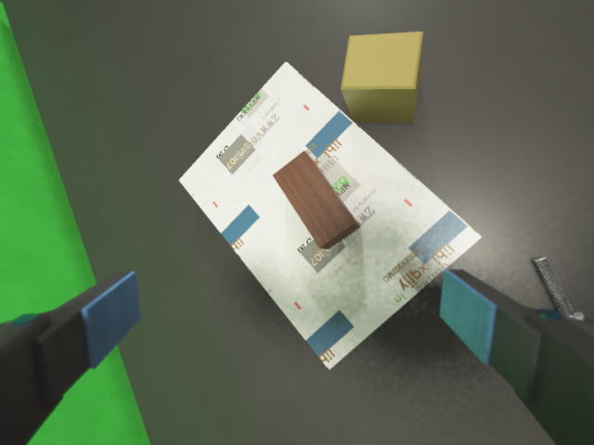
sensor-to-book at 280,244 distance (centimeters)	26
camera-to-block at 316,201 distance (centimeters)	23
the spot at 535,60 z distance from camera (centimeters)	24
